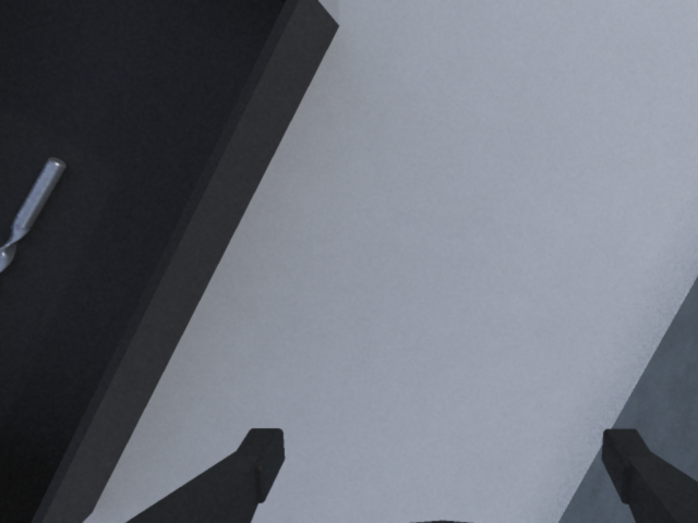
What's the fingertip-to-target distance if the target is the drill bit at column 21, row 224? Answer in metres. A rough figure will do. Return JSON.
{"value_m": 0.19}
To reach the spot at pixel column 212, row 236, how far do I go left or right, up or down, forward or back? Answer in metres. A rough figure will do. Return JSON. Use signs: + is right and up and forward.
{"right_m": -0.08, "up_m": 0.03, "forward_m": 0.09}
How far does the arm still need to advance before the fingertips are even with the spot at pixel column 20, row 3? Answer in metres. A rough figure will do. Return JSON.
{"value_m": 0.11}
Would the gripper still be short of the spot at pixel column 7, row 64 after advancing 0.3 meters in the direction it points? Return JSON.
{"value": false}
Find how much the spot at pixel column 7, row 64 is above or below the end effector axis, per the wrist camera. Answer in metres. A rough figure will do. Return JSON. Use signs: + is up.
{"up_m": 0.09}
